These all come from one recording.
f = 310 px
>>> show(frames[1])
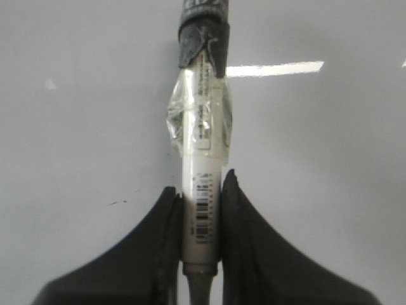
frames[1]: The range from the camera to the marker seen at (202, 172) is 11.0 centimeters.
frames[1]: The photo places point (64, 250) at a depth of 17.8 centimeters.
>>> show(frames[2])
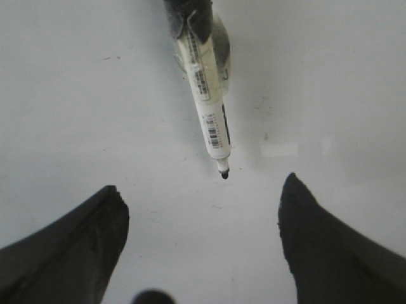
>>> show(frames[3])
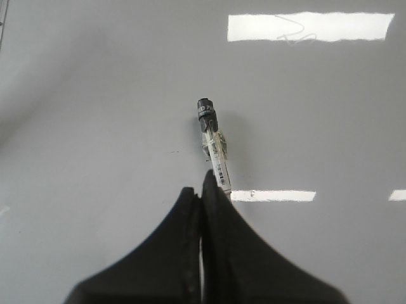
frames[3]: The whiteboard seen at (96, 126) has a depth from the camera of 38.8 centimeters.
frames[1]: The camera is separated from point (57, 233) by 17.6 centimeters.
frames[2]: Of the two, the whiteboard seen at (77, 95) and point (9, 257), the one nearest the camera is point (9, 257).
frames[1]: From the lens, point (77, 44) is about 16.3 centimeters away.
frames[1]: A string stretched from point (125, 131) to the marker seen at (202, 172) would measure 7.4 centimeters.
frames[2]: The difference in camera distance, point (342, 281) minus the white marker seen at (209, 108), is -8.4 centimeters.
